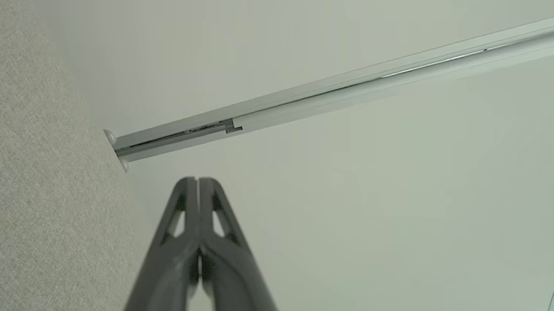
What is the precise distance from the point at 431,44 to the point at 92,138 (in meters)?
0.644

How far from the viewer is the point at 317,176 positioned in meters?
0.858

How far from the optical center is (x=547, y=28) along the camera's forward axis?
75.6 centimetres

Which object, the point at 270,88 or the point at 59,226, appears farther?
the point at 270,88

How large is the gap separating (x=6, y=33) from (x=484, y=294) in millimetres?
1319

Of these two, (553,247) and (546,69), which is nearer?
(546,69)

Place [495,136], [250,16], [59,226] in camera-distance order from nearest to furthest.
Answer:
1. [59,226]
2. [250,16]
3. [495,136]

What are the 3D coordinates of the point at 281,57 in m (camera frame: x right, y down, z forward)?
(0.008, -0.184, 0.703)

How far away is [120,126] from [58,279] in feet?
1.762

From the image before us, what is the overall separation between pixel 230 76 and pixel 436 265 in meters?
0.776

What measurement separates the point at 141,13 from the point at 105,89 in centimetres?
16.2

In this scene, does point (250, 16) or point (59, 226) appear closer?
point (59, 226)

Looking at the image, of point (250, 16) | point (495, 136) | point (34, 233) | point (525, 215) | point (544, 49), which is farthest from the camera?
point (525, 215)

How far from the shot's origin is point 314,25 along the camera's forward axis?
68.4 cm

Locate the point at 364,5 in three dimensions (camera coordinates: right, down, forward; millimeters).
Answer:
(151, -264, 685)

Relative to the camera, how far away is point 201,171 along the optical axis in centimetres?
79.4

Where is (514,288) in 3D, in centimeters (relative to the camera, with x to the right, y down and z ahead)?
(68.0, 38.6, 117.0)

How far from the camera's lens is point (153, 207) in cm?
82.1

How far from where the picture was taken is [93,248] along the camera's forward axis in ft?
0.912

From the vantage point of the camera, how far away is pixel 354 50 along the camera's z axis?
72.4cm

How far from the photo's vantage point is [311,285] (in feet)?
3.418

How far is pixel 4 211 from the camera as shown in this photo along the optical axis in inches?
7.40

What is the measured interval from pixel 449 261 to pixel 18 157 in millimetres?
1094
